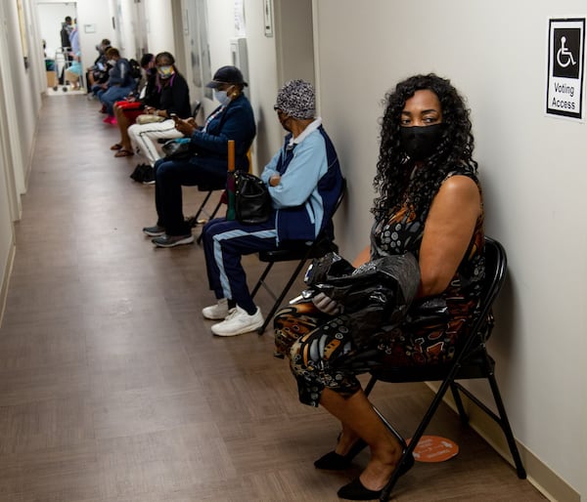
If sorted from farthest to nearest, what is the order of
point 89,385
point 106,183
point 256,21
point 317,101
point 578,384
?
point 106,183 → point 256,21 → point 317,101 → point 89,385 → point 578,384

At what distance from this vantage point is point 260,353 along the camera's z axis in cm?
445

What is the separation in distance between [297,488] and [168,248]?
12.2 ft

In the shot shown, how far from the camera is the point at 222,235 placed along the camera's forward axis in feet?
15.0

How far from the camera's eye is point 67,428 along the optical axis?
3686 mm

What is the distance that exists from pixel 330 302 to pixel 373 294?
214 mm

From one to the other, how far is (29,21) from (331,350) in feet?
53.8

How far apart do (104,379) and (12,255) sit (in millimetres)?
2527

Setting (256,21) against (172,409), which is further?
(256,21)

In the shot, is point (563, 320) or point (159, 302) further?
point (159, 302)

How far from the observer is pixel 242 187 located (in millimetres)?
4621

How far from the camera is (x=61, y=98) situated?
20453mm

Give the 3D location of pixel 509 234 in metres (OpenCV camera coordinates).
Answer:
(0.78, -0.06, 3.04)

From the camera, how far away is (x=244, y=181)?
4.67 metres

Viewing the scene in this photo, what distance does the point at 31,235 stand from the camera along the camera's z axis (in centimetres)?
707

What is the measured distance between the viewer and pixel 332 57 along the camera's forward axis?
4.88 metres

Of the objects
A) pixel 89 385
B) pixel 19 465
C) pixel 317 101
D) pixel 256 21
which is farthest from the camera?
pixel 256 21

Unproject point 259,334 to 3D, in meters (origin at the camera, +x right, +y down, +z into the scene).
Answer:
(-0.19, 0.47, 4.70)

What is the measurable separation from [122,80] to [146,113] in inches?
143

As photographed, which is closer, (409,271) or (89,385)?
(409,271)

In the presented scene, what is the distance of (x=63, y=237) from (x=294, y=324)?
4.32 metres

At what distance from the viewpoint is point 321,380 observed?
115 inches

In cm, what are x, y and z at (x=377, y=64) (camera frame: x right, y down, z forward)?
(41, -92, 415)
